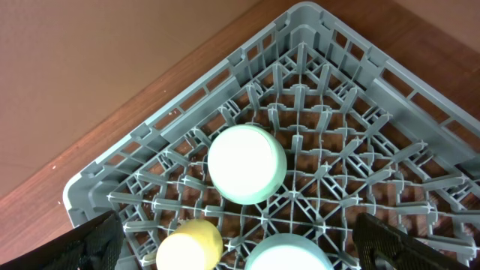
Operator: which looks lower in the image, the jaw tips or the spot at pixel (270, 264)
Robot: the spot at pixel (270, 264)
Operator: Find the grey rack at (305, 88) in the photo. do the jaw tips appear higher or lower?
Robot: lower
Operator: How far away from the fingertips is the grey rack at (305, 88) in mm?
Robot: about 349 mm
